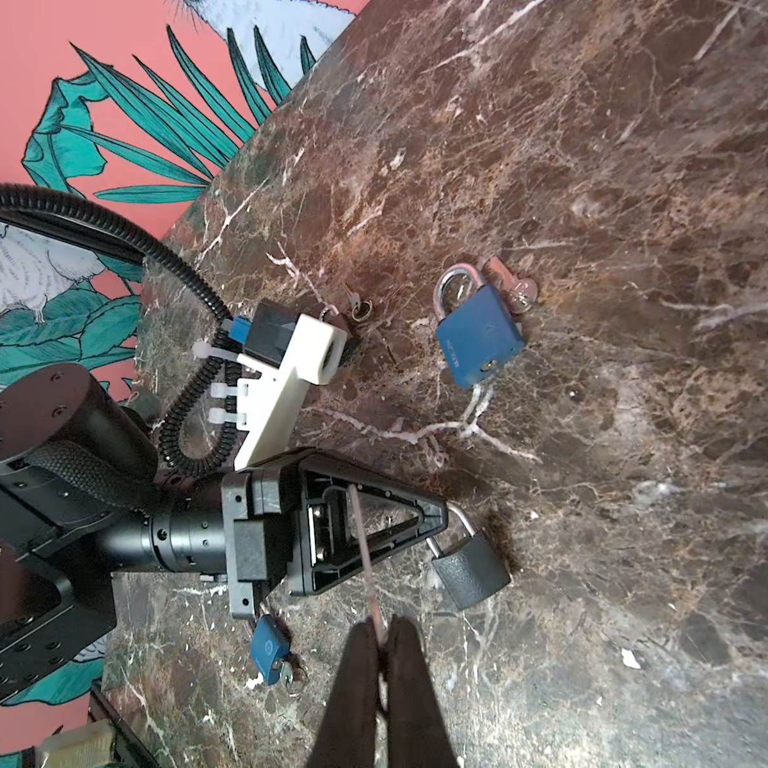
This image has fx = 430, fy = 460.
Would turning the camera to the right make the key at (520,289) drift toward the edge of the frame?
no

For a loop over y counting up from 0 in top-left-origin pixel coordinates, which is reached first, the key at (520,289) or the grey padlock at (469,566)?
the key

